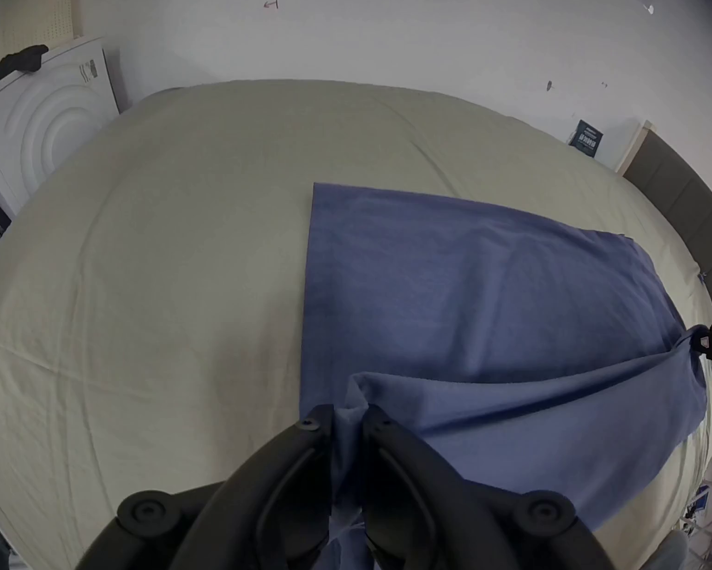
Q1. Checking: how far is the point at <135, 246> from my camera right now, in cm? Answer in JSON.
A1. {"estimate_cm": 19.4}

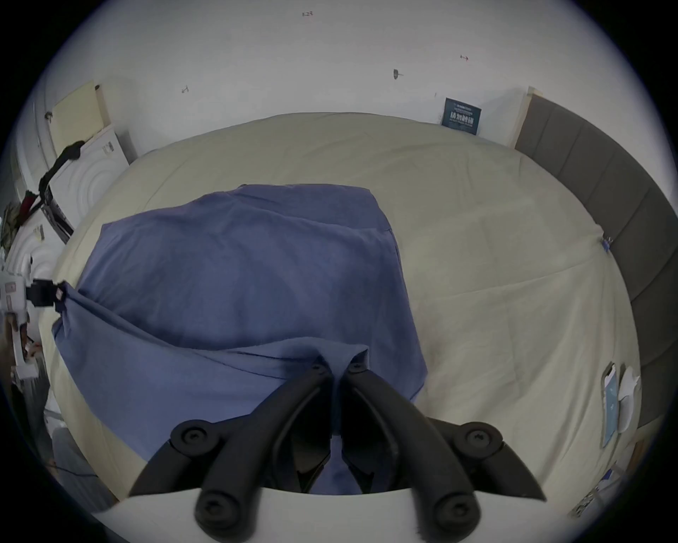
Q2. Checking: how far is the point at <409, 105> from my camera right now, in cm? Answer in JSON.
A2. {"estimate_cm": 60.9}

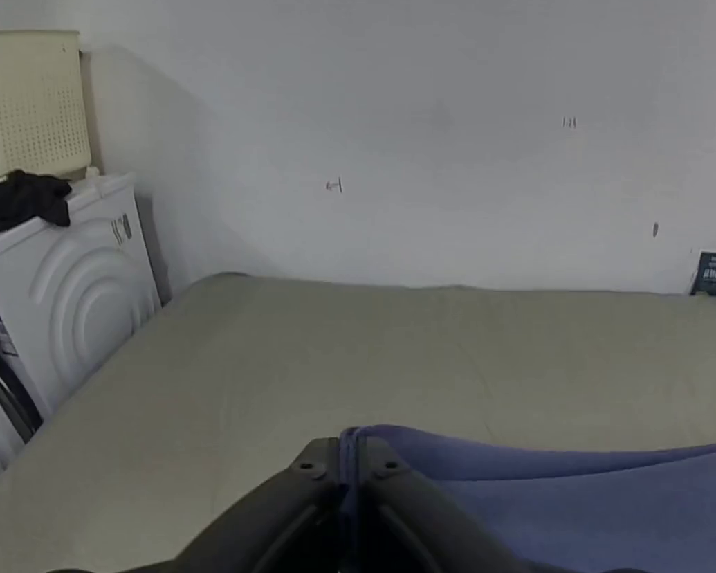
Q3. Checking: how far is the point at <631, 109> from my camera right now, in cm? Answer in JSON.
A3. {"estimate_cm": 84.3}

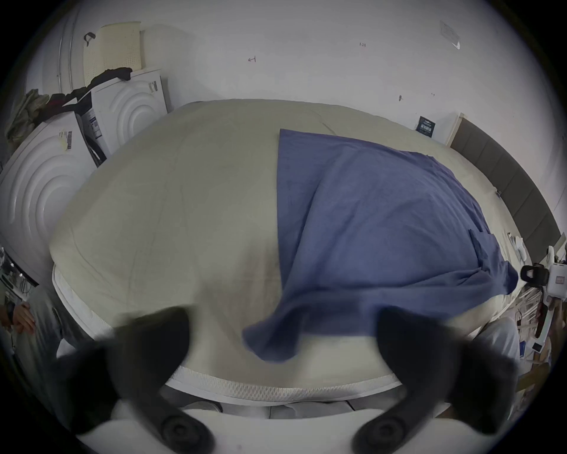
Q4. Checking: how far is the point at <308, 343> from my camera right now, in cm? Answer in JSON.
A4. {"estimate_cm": 13.1}

